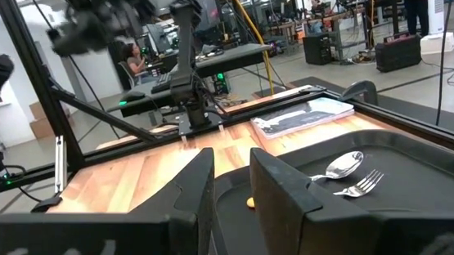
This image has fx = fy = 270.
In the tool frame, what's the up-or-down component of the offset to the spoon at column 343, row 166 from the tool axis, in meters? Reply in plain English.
Offset is 0.171 meters down.
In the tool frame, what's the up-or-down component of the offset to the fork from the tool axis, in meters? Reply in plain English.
Offset is 0.175 meters down.
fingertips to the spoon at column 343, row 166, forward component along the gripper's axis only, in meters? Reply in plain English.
Around 0.265 meters forward.
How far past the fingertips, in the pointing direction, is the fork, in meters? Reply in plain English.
Roughly 0.215 meters ahead of the tips.
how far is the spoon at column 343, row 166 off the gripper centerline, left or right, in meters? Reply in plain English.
Something like 0.199 meters to the right.
